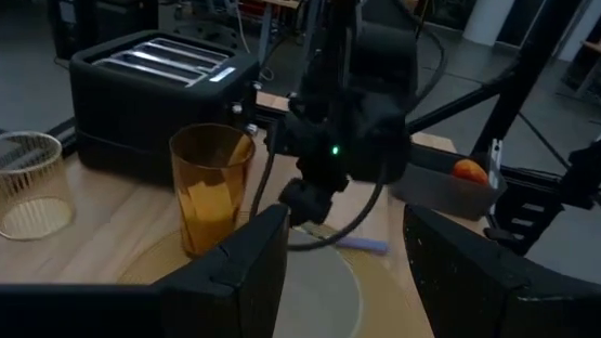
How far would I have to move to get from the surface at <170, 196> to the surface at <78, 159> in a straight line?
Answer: Close to 0.165 m.
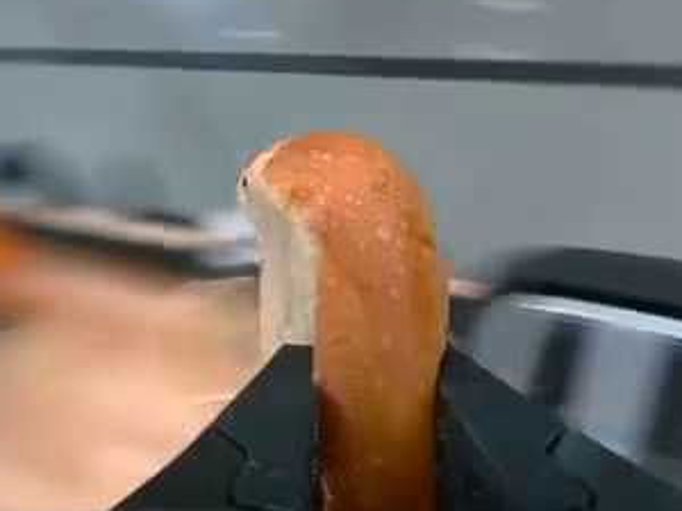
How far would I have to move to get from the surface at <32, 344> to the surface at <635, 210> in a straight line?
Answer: Close to 1.178 m.
